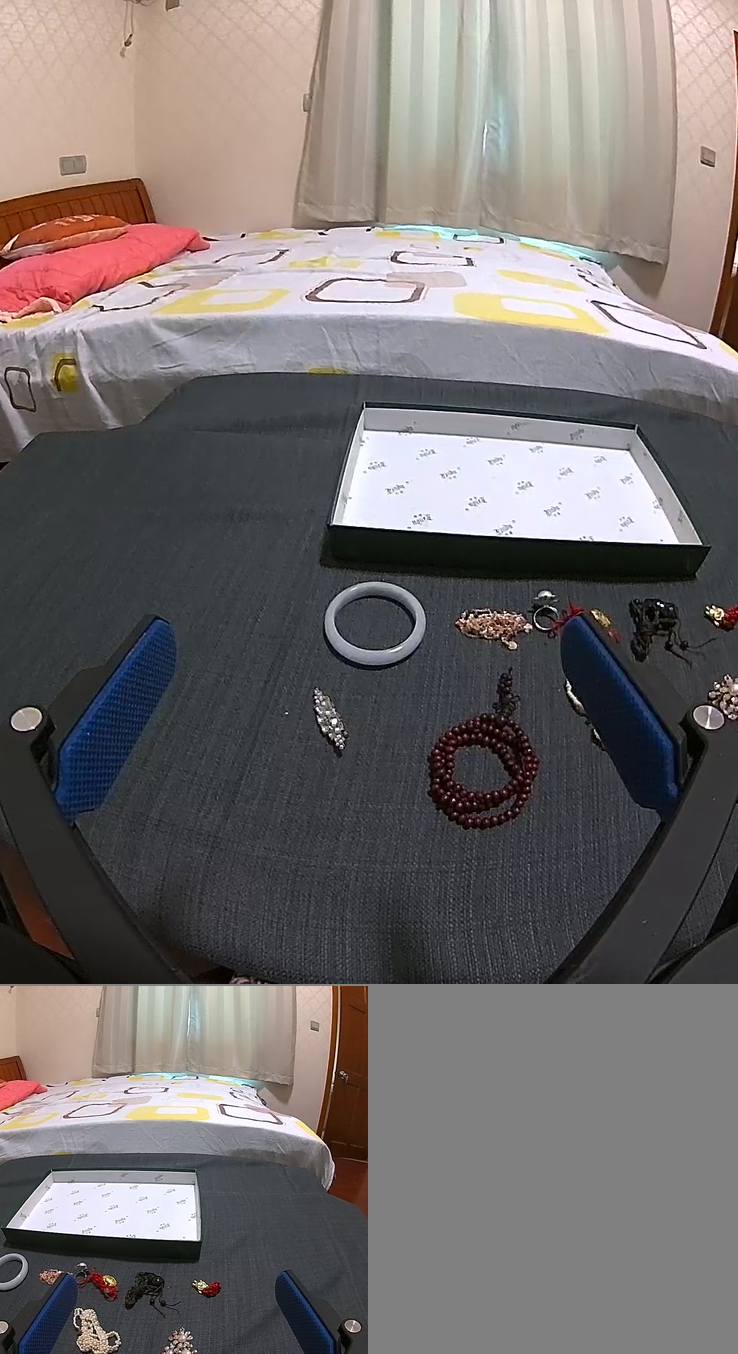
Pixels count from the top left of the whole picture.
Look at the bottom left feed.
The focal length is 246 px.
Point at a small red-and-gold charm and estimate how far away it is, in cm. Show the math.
Pixel: (207, 1287)
Edge pixels: (194, 1288), (221, 1289)
Apparent span = √((221 − 194)² + (1289 − 1288)²) = 27 px
True span ≈ 3.3 cm
Distance from the camera = focal length × true span / apparent span = 246 × 3.3 / 27 = 30.1 cm
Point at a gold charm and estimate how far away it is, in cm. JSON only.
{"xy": [103, 1285], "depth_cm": 28.8}
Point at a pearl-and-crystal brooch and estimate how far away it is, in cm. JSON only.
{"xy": [181, 1353], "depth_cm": 21.3}
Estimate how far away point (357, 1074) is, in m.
1.556
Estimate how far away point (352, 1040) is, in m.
1.377
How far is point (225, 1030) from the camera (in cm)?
151.3
